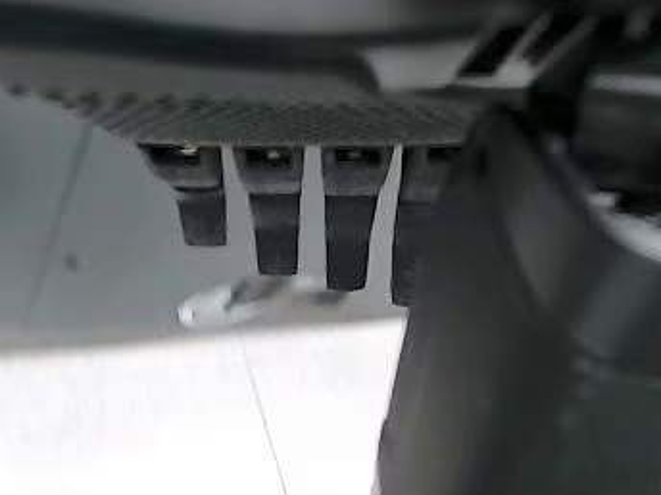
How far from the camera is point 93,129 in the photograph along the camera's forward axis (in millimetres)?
347

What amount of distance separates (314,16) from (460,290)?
0.101 ft

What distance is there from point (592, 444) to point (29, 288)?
1.603ft

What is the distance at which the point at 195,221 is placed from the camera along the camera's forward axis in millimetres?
152

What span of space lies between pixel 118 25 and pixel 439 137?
0.04 metres

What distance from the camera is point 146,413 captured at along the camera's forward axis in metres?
0.62

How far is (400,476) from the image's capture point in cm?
7.0

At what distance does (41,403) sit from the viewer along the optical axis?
22.41 inches

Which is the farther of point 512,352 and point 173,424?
point 173,424

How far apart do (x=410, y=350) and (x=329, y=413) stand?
705 mm

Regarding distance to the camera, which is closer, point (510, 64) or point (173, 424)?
point (510, 64)

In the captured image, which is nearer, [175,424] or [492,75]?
[492,75]

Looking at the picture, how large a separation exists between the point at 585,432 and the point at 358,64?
0.04 meters

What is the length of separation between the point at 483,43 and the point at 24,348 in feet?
2.12

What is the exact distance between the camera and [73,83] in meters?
0.06

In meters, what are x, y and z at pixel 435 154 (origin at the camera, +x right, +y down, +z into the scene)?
(0.018, -0.016, 0.105)

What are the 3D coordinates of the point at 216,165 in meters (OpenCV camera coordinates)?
(-0.025, -0.017, 0.128)

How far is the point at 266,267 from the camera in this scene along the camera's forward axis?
187 millimetres

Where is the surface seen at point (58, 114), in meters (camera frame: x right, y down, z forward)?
(-0.150, -0.072, 0.327)

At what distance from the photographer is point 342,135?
0.08 meters

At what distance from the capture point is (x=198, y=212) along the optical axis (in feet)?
0.48
